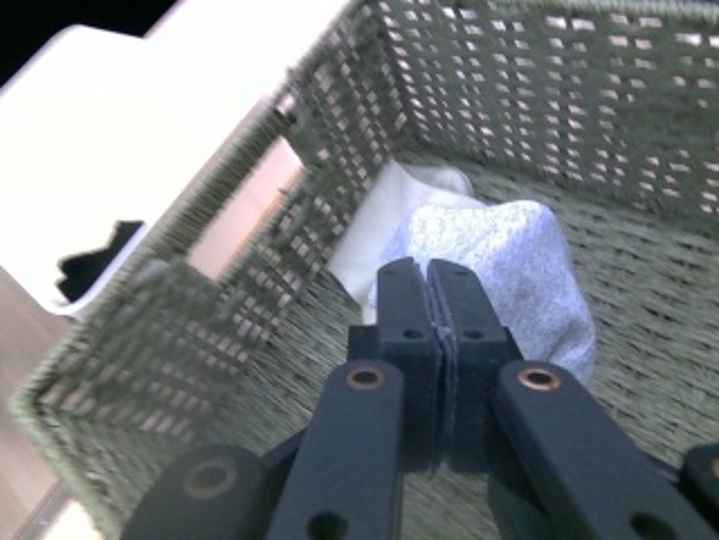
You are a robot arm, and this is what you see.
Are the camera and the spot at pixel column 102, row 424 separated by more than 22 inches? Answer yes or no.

no

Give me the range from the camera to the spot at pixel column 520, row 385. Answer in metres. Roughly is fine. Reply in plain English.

Looking through the camera, the spot at pixel column 520, row 385 is about 0.07 metres away.

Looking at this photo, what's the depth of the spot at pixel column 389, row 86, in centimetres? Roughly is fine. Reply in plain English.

The range from the camera to the spot at pixel column 389, row 86 is 30 centimetres.

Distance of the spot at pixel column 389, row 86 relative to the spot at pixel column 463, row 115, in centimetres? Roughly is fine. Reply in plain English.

The real-world distance between the spot at pixel column 463, row 115 and the spot at pixel column 389, row 86 is approximately 5 centimetres.

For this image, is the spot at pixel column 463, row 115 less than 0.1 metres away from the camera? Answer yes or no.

no

